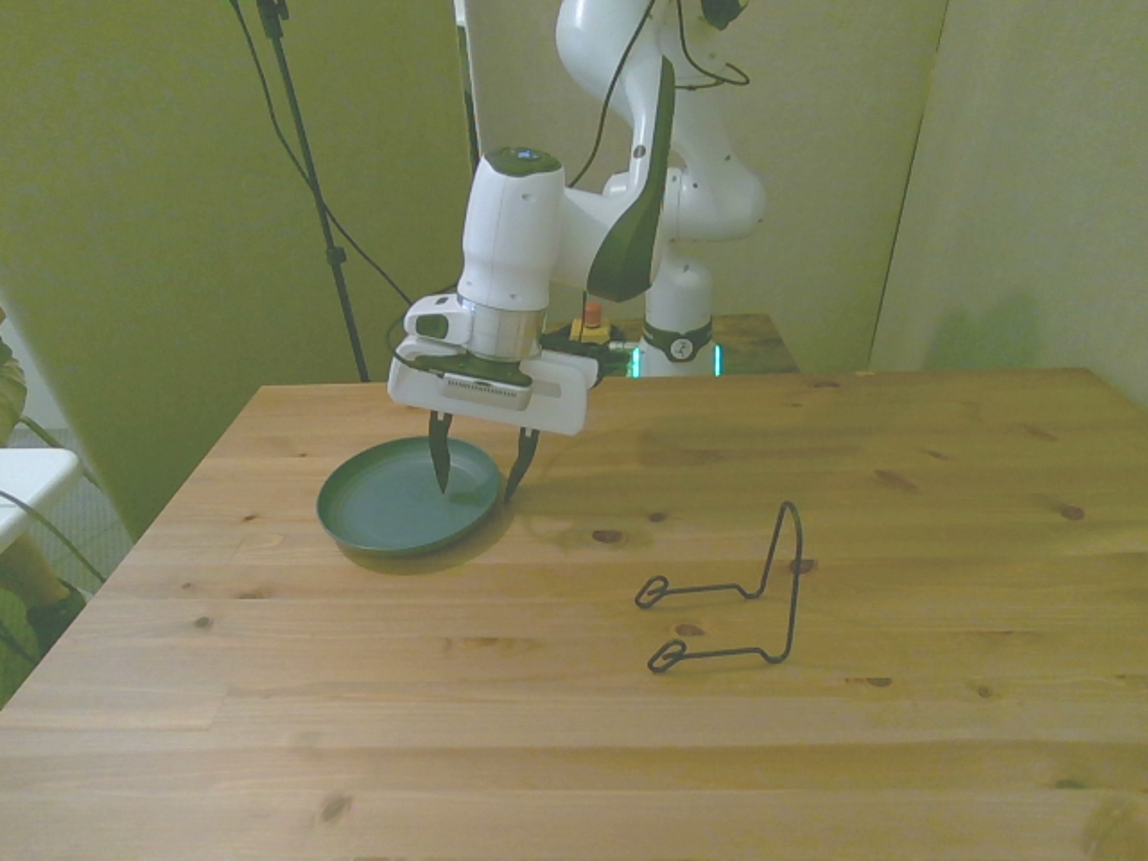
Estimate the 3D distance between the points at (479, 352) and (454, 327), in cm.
3.2
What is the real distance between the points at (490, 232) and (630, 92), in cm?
23.2
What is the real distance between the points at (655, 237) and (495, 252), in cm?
16.4
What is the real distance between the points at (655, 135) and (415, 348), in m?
0.314
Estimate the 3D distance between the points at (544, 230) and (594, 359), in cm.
13.8
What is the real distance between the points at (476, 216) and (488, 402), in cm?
18.2
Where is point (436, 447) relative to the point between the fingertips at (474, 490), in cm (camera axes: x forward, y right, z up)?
-3.3, -3.5, 4.8
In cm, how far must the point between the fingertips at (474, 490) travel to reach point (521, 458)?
7.3
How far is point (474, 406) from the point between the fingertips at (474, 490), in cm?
11.1
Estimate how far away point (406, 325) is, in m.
0.649
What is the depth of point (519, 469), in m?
0.734
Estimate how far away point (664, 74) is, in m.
0.694
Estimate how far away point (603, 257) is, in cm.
66.2
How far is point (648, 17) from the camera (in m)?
0.700
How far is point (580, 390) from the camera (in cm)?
68.3
